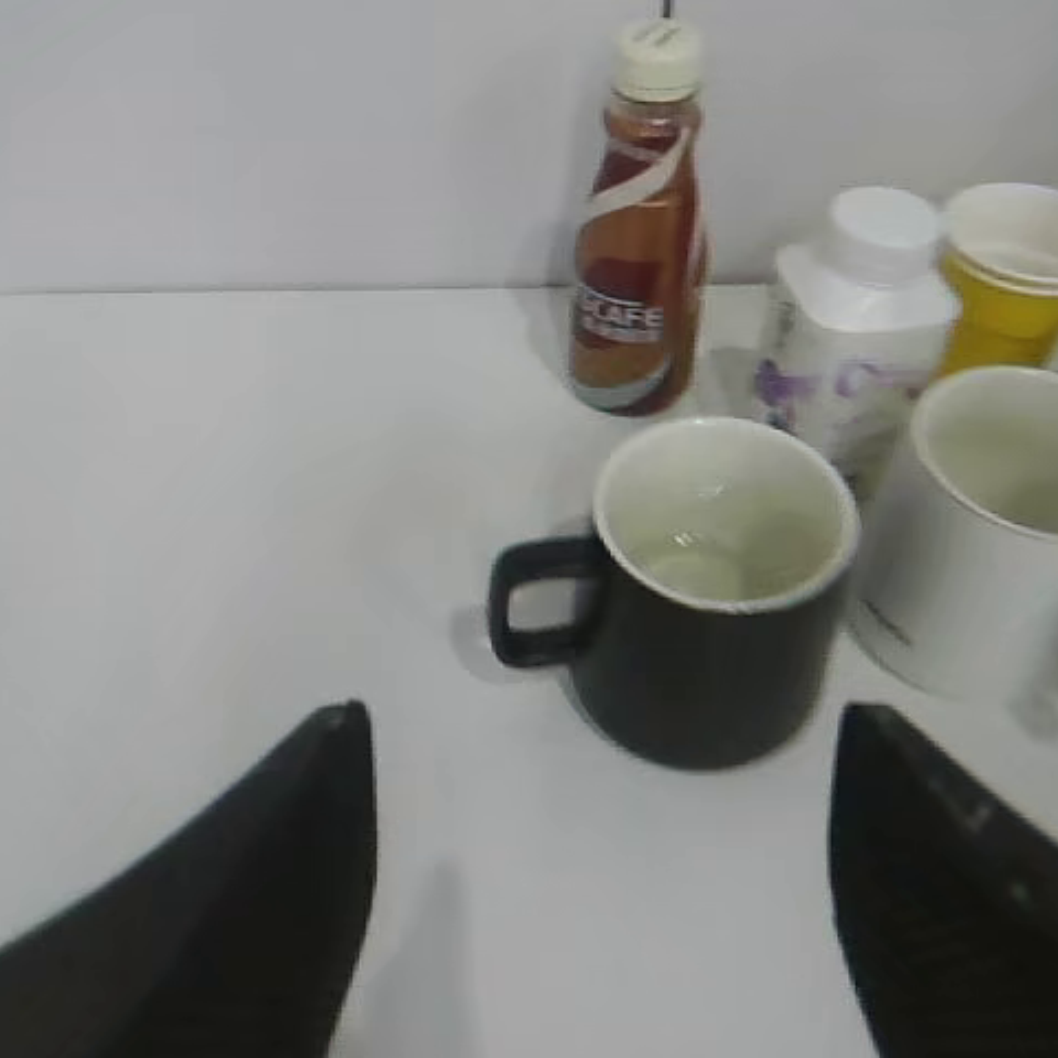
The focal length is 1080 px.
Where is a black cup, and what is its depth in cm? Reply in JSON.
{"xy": [715, 560], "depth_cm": 39.6}
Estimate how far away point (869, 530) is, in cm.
38.9
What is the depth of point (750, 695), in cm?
33.1
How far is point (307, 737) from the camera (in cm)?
10.6
